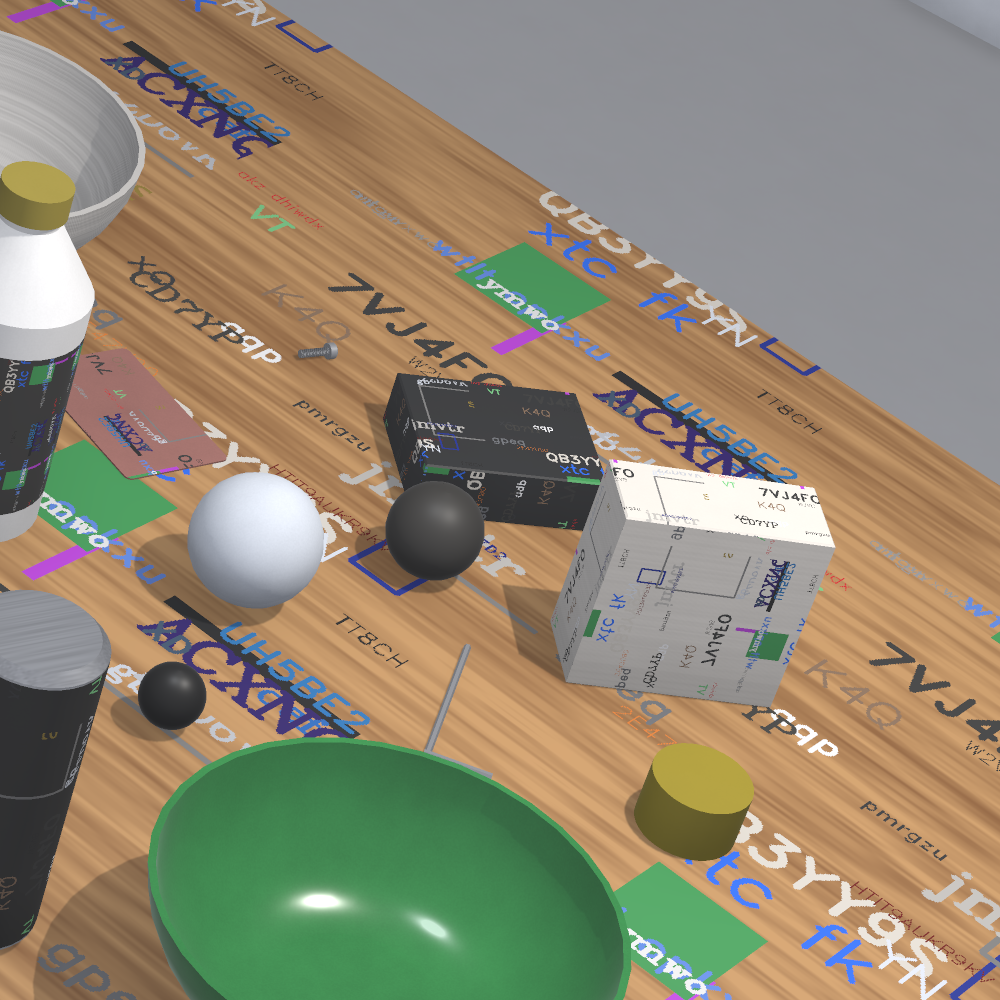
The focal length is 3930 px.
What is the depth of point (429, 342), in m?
1.85
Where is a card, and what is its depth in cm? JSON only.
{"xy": [135, 418], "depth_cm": 173.2}
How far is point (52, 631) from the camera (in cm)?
137.7
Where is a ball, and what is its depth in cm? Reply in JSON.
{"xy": [255, 540], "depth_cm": 160.8}
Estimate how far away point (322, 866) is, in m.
1.50
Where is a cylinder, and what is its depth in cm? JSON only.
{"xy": [693, 801], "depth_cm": 158.2}
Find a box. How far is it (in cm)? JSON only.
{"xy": [691, 584], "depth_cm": 164.2}
